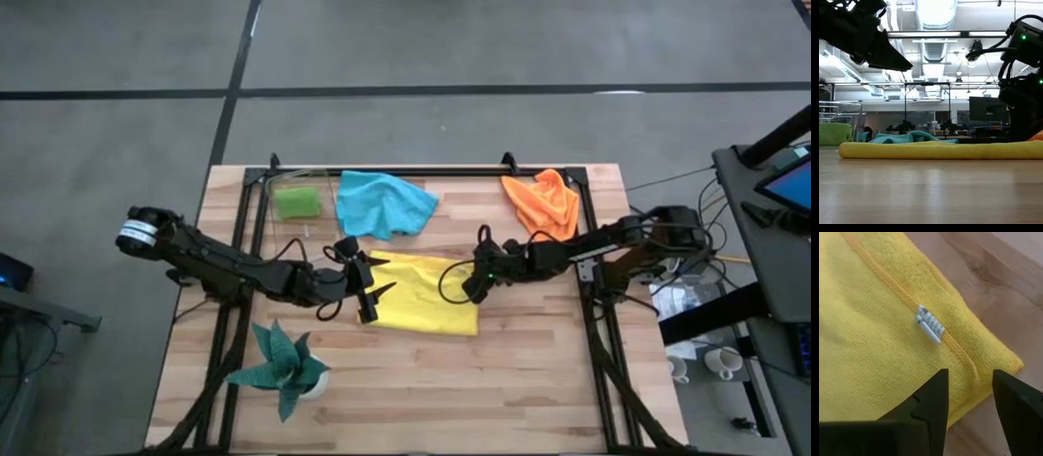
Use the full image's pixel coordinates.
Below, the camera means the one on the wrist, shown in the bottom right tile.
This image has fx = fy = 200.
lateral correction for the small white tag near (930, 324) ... left
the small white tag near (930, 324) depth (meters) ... 0.12
